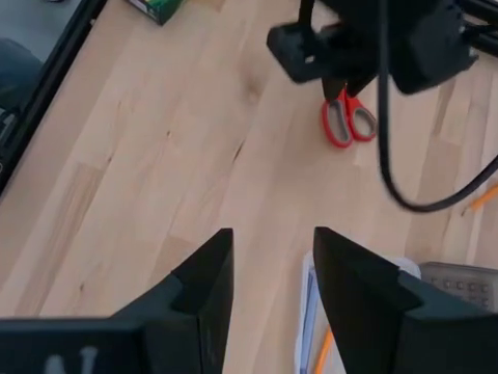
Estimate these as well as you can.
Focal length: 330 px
Which side of the photo, bottom or top, should a crop start from so that the orange pencil near 326,347 disappears before the scissors near 346,121?
a) top
b) bottom
=> b
If the robot was trying to centre the scissors near 346,121, did its aim overshoot to the left?
a) yes
b) no
=> a
Were the scissors near 346,121 exchanged with an item placed at the very middle of the picture, in which direction, right or left, would the scissors near 346,121 be carried?
a) right
b) left
=> b
Which direction, right or left, in the camera's frame, would you tell someone to slide the gripper so it sits level with the blue pen near 308,305 side to side?
a) right
b) left
=> a
Viewing this photo on a small screen that starts at the top and scrolls down, which of the orange pencil near 326,347 or the scissors near 346,121 comes into view last?
a) the scissors
b) the orange pencil
=> b
